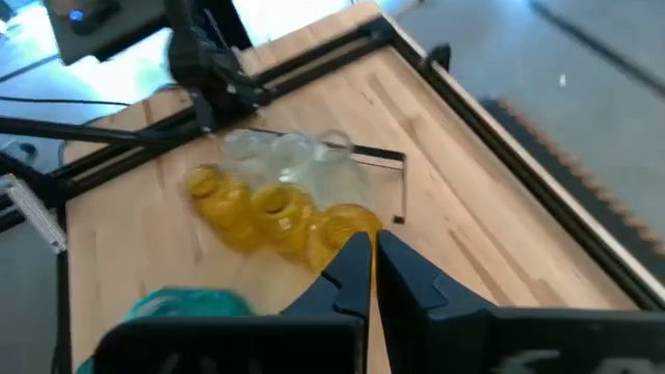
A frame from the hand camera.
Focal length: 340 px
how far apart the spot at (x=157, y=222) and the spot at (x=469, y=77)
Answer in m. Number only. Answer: 1.665
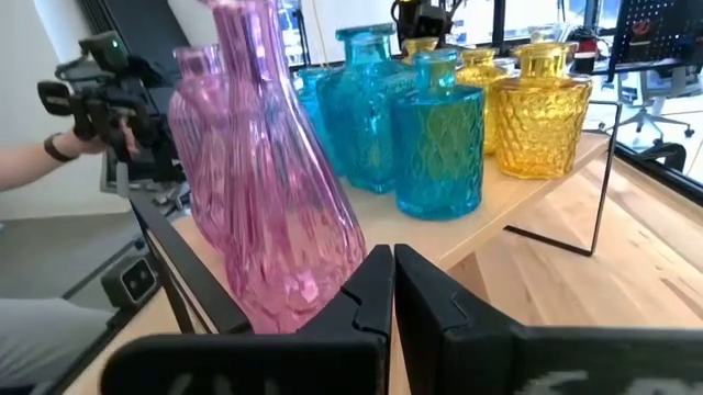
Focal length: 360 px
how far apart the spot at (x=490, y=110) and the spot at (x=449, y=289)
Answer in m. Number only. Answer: 0.271
